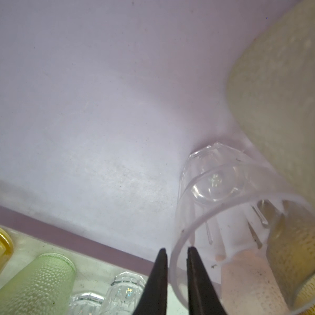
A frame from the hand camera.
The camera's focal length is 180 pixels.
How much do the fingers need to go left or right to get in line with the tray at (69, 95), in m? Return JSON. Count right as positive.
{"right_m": -0.086}
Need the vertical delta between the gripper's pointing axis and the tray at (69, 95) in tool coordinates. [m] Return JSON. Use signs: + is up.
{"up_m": 0.066}
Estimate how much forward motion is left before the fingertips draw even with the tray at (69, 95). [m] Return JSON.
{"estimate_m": 0.080}
